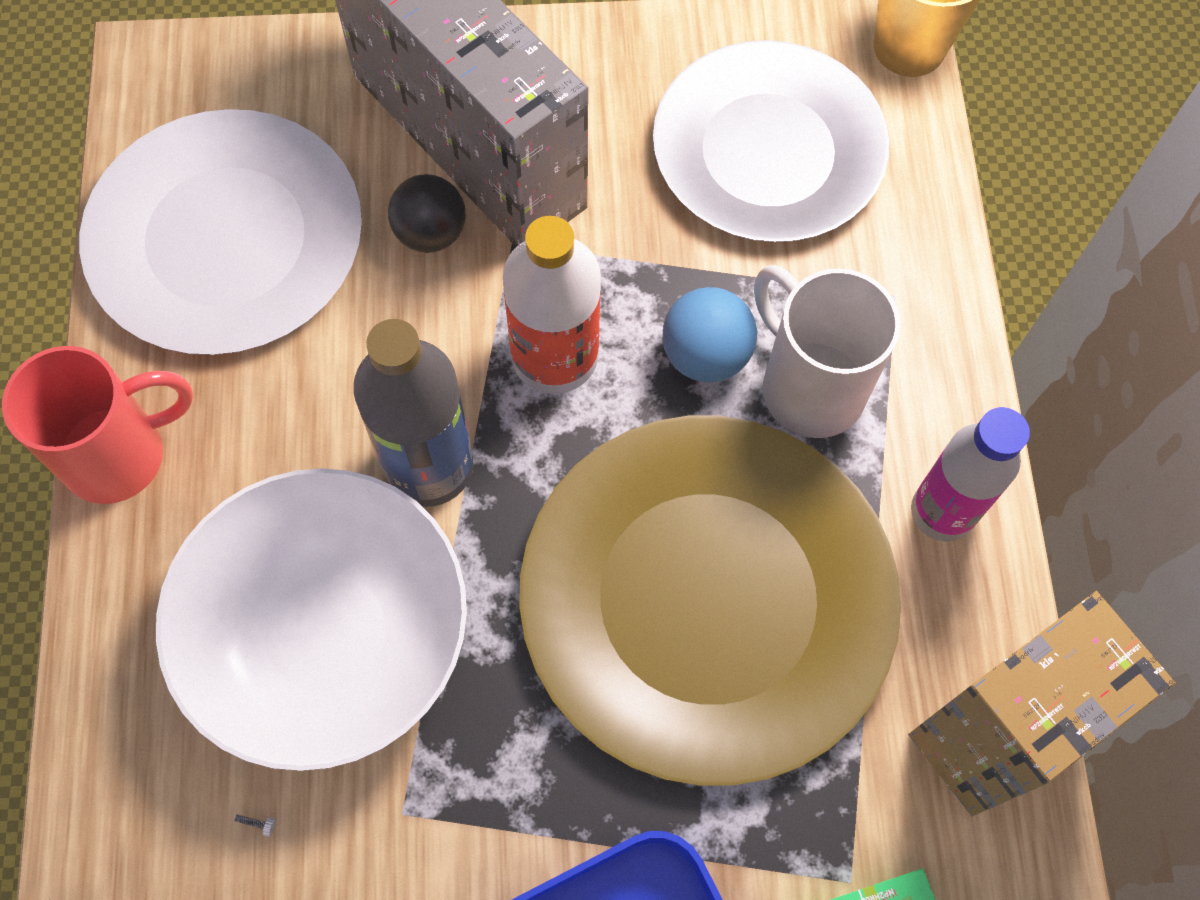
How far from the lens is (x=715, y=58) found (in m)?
1.080

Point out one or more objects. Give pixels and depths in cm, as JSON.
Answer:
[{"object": "mug", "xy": [75, 407], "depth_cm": 96.1}, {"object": "plate", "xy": [710, 600], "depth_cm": 93.6}]

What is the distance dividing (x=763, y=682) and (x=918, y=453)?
0.664ft

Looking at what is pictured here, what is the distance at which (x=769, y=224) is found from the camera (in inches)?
40.62

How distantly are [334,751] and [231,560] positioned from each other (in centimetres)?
15.0

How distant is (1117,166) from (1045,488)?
0.577 meters

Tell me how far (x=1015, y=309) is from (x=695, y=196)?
1.042 m

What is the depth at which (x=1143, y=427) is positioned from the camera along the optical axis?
4.760 ft

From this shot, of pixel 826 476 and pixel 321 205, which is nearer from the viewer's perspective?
pixel 826 476

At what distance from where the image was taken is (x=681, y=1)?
3.677ft

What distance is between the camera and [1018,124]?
2.056 metres

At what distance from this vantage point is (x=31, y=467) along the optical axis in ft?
6.043

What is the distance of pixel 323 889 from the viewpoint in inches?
34.25

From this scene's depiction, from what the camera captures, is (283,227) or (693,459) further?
(283,227)

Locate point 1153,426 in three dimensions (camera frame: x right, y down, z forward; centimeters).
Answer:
(57.0, -2.4, 142.7)

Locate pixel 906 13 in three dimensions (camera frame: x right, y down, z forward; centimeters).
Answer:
(22.6, -32.2, 102.2)

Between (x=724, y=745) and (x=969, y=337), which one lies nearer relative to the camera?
(x=724, y=745)

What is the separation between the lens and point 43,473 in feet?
6.034
